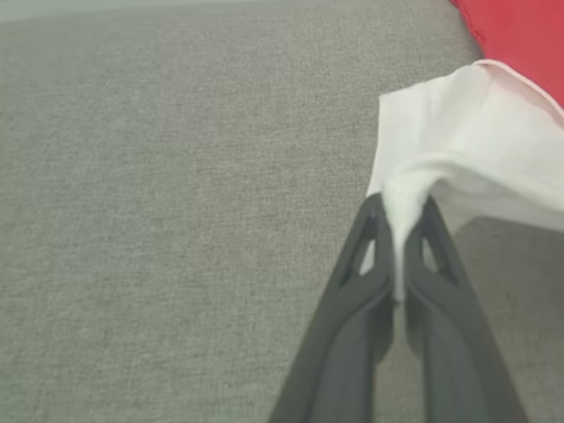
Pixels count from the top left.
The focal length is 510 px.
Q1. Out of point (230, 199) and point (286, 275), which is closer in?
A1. point (286, 275)

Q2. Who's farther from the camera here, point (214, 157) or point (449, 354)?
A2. point (214, 157)

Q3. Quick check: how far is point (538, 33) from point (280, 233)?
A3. 8.8 inches

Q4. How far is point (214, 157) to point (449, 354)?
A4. 8.3 inches

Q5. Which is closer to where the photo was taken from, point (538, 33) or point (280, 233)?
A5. point (280, 233)

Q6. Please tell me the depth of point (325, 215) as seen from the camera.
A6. 8.9 inches

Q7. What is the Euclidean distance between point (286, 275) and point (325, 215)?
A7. 1.3 inches

